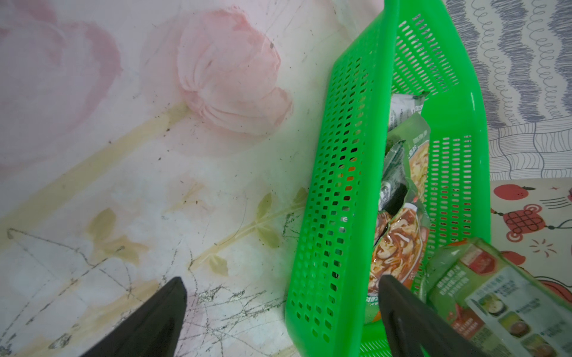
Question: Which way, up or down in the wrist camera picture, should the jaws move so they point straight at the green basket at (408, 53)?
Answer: up

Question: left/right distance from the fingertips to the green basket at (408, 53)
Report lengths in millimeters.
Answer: 155 millimetres to the right

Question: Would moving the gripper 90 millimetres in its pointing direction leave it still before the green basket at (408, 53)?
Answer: yes

